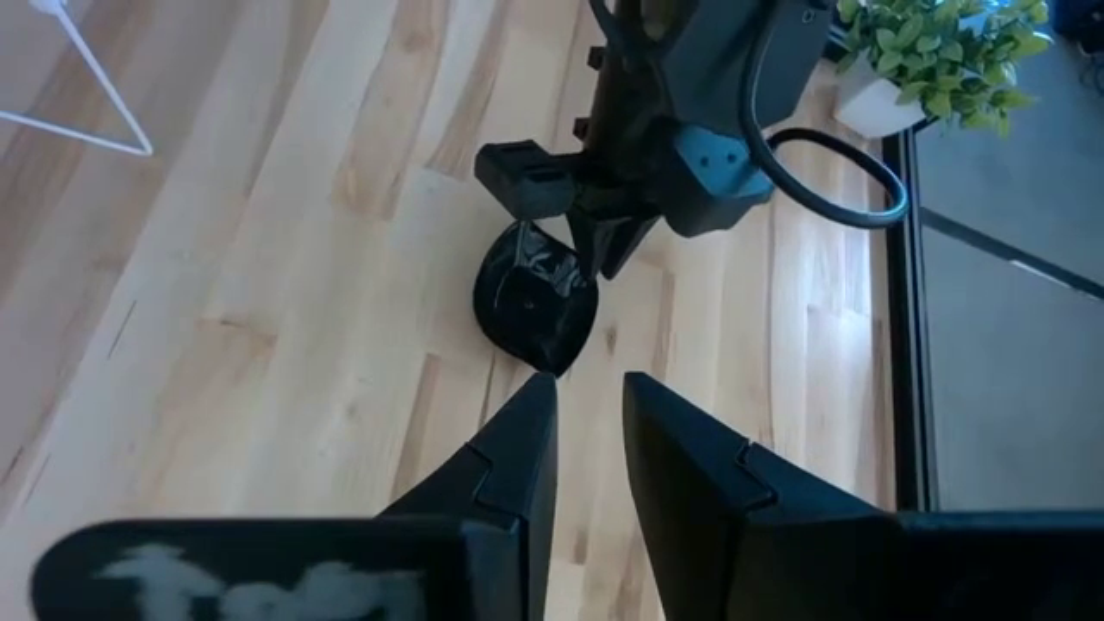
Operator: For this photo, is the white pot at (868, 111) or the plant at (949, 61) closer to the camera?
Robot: The plant.
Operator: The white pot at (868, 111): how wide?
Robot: 3 inches.
